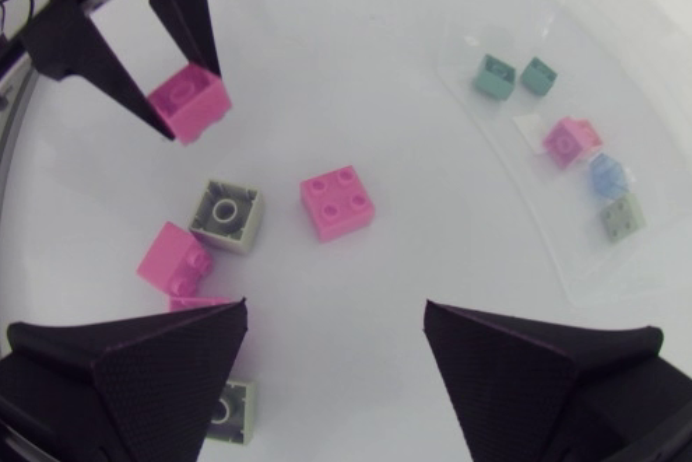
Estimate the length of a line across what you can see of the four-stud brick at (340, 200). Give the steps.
Real size ≈ 3.4 cm
Edges: (307, 215), (365, 190)
Size in the image = √((365 - 307)² + (215 - 190)²) = 63 px
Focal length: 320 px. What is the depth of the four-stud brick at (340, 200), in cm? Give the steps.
Depth = focal length × real size / size in the image = 320 × 3.4 / 63 = 17.3 cm
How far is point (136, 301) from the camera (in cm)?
15.5
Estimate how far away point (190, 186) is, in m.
0.186
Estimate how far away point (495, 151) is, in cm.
21.7
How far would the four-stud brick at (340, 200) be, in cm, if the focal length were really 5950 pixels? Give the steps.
Depth = focal length × real size / size in the image = 5950 × 3.4 / 63 = 321.1 cm
